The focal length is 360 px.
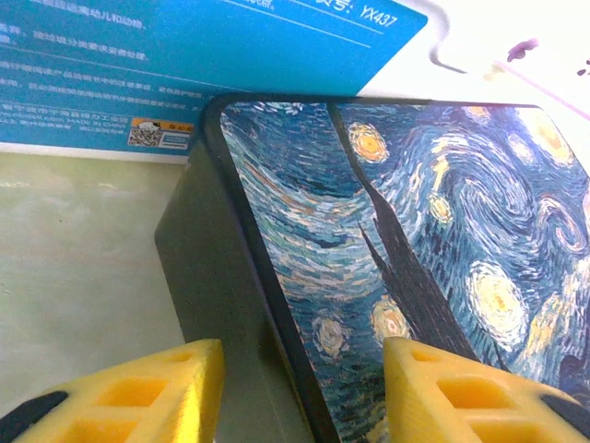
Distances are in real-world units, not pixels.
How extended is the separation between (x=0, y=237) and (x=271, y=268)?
0.115 metres

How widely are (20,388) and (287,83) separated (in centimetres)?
14.1

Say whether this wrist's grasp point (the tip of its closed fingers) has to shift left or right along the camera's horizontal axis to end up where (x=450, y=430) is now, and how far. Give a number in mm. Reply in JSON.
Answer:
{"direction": "right", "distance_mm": 23}

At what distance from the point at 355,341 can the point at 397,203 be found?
0.052 m

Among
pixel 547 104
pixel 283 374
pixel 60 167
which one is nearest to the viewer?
pixel 283 374

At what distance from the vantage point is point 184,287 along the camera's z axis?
138 mm

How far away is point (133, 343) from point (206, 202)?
7.6cm

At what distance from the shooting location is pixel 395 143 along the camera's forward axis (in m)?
0.137

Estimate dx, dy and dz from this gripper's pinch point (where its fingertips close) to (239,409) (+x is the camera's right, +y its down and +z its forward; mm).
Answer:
(-18, 28, 15)

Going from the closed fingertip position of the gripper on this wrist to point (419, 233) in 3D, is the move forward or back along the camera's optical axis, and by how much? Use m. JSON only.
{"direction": "forward", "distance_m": 0.028}

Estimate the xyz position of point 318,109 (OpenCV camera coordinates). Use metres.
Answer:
(0.008, -0.038, 0.124)

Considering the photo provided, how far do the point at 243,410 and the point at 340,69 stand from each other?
120mm

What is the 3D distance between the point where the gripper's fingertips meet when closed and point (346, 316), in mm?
13

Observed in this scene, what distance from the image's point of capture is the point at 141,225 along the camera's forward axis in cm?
16.3

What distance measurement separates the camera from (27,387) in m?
0.122

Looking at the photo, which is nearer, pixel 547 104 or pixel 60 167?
pixel 60 167

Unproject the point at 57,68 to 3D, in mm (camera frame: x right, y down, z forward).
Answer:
(-71, -46, 107)

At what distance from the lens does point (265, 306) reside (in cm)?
8.7

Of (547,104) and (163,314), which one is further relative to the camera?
(547,104)

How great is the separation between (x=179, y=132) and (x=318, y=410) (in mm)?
118

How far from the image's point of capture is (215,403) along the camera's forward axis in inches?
3.58

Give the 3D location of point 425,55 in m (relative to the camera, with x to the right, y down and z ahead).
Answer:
(0.049, -0.062, 0.136)

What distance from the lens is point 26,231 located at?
0.140 meters

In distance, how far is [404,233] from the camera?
0.391 ft

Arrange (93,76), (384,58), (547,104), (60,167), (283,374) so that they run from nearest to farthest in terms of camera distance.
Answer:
(283,374) → (93,76) → (384,58) → (60,167) → (547,104)

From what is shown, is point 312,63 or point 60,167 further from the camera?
point 60,167

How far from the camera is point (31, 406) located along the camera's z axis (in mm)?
61
